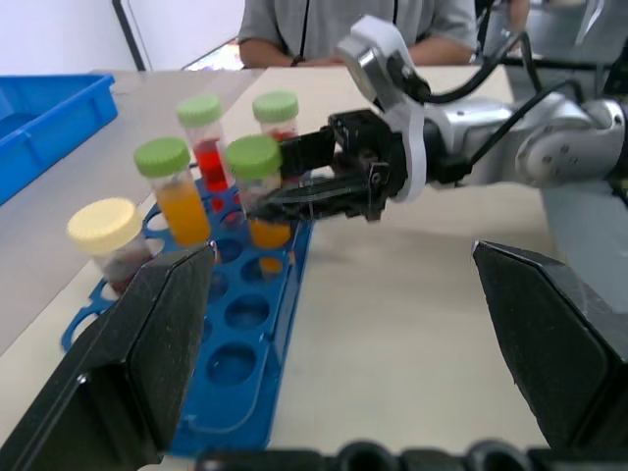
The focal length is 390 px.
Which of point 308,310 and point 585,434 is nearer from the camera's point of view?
point 585,434

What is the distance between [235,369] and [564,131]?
9.77 inches

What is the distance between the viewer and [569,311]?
0.066 m

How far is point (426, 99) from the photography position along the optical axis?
0.769ft

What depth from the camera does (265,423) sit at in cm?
21.2

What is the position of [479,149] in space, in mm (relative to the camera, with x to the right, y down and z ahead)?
(108, -57, 248)

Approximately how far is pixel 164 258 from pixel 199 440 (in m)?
0.153

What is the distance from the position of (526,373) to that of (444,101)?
196mm

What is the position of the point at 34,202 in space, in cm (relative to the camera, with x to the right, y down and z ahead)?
(-30.5, -3.8, 42.1)

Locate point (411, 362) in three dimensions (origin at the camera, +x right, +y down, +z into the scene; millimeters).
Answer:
(61, 77, 237)

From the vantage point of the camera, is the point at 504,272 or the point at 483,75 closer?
the point at 504,272

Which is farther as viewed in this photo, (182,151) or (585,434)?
(182,151)

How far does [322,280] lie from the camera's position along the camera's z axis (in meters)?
0.297

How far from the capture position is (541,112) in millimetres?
252

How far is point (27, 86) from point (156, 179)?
21.38 inches

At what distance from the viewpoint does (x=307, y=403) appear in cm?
22.6

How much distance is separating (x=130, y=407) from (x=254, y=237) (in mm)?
208

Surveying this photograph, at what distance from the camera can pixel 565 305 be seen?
0.067 meters

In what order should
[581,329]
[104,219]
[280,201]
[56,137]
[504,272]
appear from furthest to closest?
1. [56,137]
2. [280,201]
3. [104,219]
4. [504,272]
5. [581,329]

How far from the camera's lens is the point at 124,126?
1.829ft

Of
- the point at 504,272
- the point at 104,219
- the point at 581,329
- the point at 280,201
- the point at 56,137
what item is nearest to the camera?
the point at 581,329

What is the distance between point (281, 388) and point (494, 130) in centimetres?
21.3

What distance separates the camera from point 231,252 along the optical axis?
0.281 metres
